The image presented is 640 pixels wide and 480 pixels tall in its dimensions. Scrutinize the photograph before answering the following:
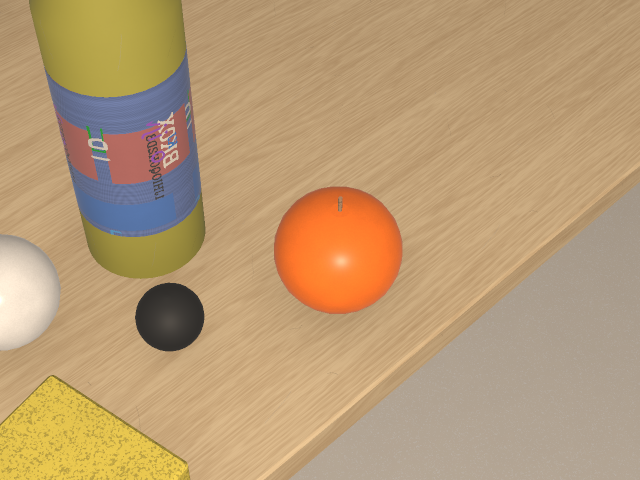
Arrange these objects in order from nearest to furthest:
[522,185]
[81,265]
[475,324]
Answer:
[81,265]
[522,185]
[475,324]

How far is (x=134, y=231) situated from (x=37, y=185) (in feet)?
0.40

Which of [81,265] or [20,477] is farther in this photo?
[81,265]

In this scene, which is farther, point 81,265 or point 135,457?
point 81,265

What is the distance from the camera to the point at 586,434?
5.017 ft

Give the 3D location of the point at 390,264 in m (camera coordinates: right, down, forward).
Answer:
(0.040, 0.014, 0.585)

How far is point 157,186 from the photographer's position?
579 millimetres

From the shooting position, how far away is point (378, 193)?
0.69 meters

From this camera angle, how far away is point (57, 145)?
71.1cm

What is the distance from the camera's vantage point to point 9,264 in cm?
56.0

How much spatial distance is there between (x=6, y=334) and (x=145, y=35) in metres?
0.19

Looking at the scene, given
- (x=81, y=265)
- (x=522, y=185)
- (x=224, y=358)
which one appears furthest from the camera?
(x=522, y=185)

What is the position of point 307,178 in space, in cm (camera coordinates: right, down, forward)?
(-0.9, -4.2, 69.4)

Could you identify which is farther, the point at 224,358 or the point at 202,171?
the point at 202,171

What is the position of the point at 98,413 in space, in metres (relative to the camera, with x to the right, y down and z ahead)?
(-0.118, 0.093, 0.545)

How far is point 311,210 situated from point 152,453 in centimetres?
16.1

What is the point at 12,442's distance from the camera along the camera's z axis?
0.53m

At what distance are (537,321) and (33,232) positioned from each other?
1148 mm

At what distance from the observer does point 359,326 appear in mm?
615

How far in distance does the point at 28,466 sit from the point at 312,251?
189mm

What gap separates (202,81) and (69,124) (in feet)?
0.73

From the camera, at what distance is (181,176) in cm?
58.9

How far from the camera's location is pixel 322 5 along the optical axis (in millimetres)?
818
